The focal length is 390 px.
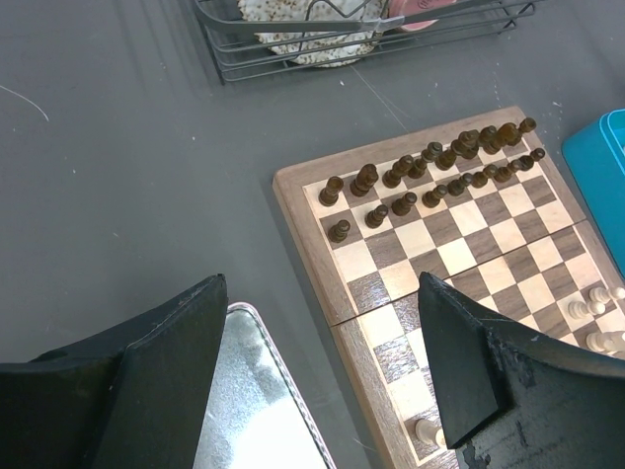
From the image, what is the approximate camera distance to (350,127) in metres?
0.398

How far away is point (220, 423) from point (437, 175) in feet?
0.944

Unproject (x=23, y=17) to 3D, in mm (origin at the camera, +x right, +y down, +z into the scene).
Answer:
(-276, -207, 369)

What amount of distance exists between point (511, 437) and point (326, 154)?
33.3 centimetres

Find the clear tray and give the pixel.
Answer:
(254,392)

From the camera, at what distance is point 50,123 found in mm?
342

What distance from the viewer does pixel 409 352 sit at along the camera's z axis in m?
0.312

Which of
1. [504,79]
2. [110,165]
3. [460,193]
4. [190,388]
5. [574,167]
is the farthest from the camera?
[504,79]

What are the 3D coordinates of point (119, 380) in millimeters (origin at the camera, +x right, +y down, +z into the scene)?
(-37, 28, 73)

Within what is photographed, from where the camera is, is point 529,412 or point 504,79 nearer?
point 529,412

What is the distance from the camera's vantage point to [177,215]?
0.337 m

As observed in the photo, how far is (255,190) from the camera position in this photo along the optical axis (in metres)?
0.358

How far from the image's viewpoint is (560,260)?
36.7 cm

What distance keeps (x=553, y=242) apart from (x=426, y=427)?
0.719 ft

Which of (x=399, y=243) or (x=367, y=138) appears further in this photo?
(x=367, y=138)

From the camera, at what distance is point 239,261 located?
0.335 metres

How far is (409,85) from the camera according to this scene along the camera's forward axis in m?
0.431

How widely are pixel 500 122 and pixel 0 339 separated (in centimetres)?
48.9
